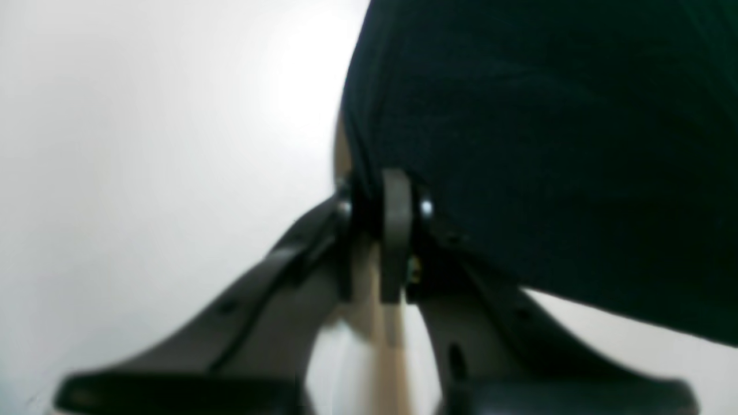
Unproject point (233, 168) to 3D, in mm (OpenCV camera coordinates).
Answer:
(-67, -20, 148)

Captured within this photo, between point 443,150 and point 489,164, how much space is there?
2.7 centimetres

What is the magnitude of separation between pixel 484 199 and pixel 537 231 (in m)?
0.036

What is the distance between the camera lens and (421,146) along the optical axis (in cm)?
16.3

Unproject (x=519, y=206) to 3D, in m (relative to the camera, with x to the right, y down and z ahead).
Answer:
(0.078, -0.003, 0.170)

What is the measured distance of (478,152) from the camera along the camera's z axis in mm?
168

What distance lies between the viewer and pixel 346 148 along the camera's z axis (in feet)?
0.519

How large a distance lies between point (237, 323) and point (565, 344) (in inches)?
2.33

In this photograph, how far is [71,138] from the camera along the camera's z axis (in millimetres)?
137

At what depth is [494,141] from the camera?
170mm

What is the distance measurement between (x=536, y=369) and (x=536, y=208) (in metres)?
0.140

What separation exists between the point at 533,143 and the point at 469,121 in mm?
39

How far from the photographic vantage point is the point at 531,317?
0.201 ft

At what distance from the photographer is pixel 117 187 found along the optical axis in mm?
138

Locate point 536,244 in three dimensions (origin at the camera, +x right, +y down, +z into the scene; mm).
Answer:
(88, 19, 171)

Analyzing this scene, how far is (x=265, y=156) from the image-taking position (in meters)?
0.151

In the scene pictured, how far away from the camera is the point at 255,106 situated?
0.501 ft
